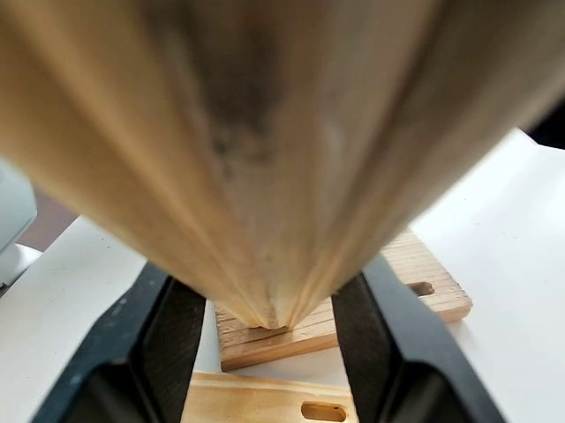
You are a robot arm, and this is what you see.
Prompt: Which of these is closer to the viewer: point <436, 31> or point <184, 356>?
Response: Point <436, 31>, it seems.

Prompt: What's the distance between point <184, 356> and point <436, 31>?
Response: 87 millimetres or so.

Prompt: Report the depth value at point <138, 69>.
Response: Approximately 38 millimetres.

